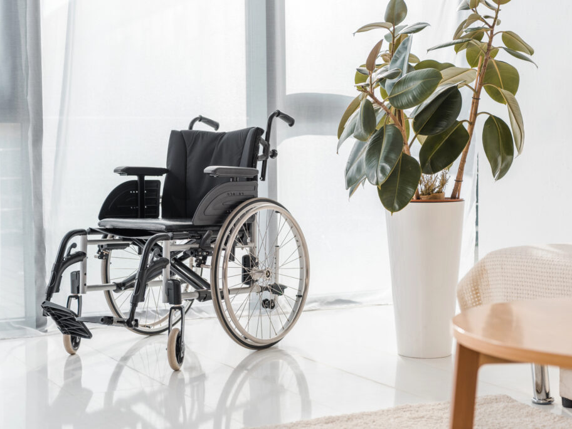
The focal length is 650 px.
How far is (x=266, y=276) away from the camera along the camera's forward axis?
8.24 feet

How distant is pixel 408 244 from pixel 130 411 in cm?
114

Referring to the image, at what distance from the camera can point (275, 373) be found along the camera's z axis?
7.26 ft

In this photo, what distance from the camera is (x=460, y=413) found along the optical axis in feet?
2.74

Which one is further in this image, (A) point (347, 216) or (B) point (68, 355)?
(A) point (347, 216)

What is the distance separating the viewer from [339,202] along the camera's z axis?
3411 mm

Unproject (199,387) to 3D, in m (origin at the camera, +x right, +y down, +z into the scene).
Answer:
(-0.27, 0.55, 2.06)

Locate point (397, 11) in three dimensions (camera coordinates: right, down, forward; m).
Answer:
(0.40, -0.72, 2.33)

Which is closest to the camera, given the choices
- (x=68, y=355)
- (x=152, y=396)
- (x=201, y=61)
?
(x=152, y=396)

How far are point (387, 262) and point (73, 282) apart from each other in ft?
5.81

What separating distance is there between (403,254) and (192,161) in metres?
0.96

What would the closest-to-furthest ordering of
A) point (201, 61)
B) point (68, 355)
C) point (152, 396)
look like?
1. point (152, 396)
2. point (68, 355)
3. point (201, 61)

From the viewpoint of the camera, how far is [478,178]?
3.41 metres

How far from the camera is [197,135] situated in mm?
2764

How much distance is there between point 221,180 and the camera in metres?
2.65

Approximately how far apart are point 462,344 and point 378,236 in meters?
2.71

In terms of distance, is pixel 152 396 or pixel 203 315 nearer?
pixel 152 396

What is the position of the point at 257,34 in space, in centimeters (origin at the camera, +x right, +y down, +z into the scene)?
(-14, -89, 324)

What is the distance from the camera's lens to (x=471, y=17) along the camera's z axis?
2.45 m

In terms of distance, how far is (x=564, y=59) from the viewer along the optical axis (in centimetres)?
286

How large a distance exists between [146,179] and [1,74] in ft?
2.44

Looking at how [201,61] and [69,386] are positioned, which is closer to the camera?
[69,386]

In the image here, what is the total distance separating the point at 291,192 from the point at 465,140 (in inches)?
45.3
